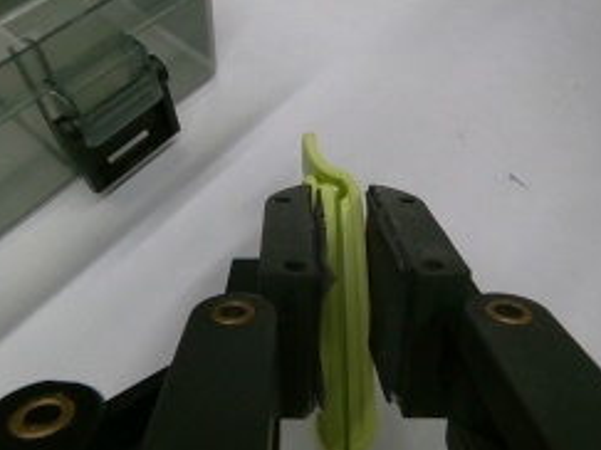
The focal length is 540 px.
range to the thin lime-green plastic clip at (340, 307) - 3.6 in
range offset the surface at (515, 35) behind the surface at (55, 330) - 2.1 in
the surface at (238, 317) vs the surface at (599, 67) nearer - the surface at (238, 317)
3D dist the surface at (55, 330) to the thin lime-green plastic clip at (340, 307) - 2.6 in
